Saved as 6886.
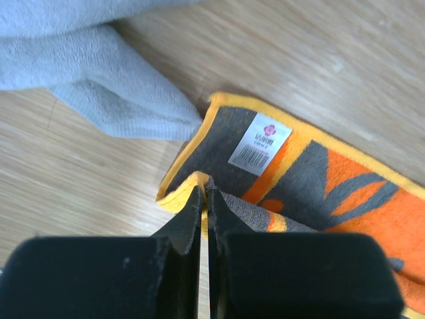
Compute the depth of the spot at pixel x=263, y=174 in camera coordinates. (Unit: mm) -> about 216 millimetres
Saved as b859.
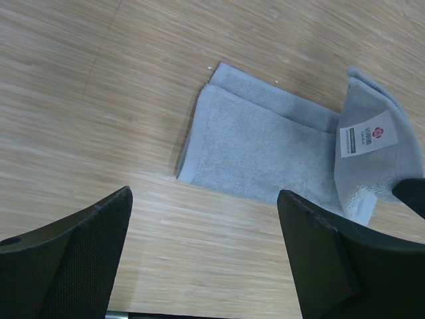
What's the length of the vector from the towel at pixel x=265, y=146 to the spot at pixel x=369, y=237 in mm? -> about 243 millimetres
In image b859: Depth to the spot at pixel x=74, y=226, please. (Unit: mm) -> about 87 millimetres
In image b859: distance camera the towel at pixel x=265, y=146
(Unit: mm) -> about 314 millimetres
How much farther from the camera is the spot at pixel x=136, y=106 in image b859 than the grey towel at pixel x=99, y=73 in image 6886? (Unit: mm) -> 118 millimetres
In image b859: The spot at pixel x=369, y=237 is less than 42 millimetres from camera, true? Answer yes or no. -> no
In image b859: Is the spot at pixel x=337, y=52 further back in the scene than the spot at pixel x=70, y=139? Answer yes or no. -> yes
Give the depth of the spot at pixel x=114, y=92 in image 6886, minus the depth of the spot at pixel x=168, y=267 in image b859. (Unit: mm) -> -145 millimetres
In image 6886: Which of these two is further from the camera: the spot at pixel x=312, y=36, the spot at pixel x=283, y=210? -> the spot at pixel x=283, y=210
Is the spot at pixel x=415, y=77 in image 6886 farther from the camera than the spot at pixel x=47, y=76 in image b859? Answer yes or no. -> no
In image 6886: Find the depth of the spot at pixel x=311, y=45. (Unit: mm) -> about 164 millimetres
